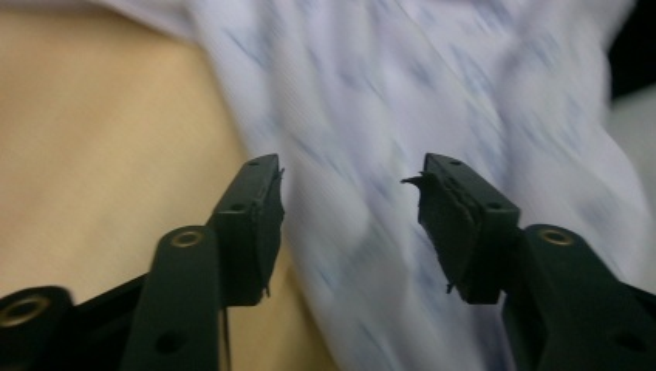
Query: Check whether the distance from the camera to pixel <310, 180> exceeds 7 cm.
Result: Yes
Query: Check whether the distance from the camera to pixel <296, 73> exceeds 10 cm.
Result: Yes
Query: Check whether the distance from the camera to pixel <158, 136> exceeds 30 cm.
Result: No
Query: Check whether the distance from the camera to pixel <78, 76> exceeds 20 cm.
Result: No
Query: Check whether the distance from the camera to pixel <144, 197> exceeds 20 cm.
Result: No
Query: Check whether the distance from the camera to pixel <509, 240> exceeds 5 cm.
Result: Yes
